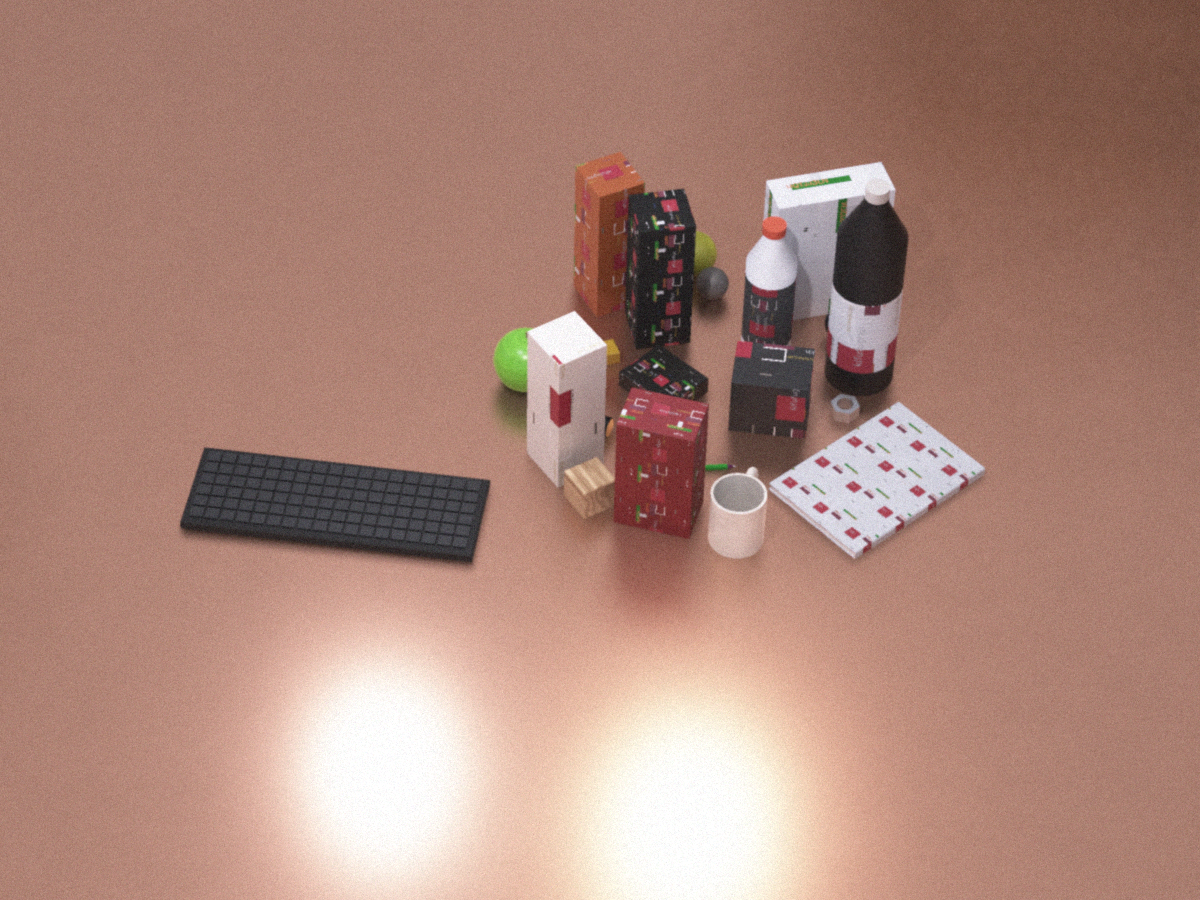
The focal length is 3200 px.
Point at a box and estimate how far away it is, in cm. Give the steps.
Pixel: (660, 268)
Edge pixels: (626, 267), (693, 269)
Size in the image = sqrt((693 - 626)^2 + (269 - 267)^2) = 67 px
True size: about 8.7 cm
Distance = focal length * true size / size in the image = 3200 * 8.7 / 67 = 415.5 cm
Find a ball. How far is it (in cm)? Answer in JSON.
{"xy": [712, 283], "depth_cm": 414.2}
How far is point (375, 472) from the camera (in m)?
3.922
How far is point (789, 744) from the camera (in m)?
3.648
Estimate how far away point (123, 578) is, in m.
3.810
